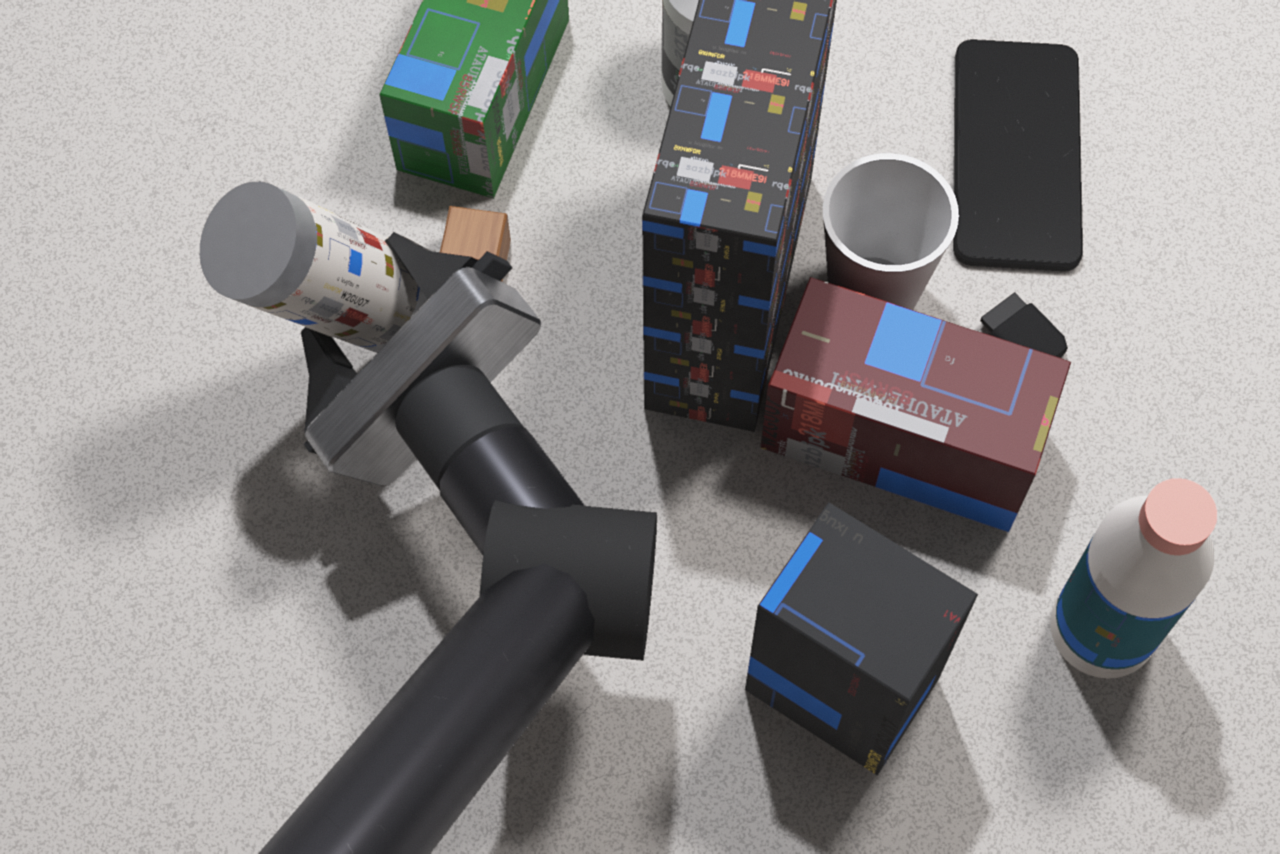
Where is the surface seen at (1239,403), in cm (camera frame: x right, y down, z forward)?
(31.0, -1.2, 102.2)

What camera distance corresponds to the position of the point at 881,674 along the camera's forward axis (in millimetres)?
830

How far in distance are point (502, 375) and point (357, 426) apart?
14.4cm

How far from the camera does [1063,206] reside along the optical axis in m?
1.060

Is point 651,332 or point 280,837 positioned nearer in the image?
point 280,837

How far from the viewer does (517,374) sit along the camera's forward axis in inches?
40.58

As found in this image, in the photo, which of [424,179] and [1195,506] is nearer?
[1195,506]

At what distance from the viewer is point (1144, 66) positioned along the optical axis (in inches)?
43.53

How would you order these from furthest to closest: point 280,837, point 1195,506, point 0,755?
point 0,755
point 1195,506
point 280,837

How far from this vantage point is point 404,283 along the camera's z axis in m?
0.940

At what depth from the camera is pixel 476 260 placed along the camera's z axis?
2.979ft

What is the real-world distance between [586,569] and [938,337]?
230mm

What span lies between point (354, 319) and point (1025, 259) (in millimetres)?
362

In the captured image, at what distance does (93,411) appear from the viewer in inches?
40.30

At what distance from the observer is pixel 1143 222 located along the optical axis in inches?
41.94

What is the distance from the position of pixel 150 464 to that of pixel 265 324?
9.6 cm

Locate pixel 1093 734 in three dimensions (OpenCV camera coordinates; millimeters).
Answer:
(219, 148, 951)
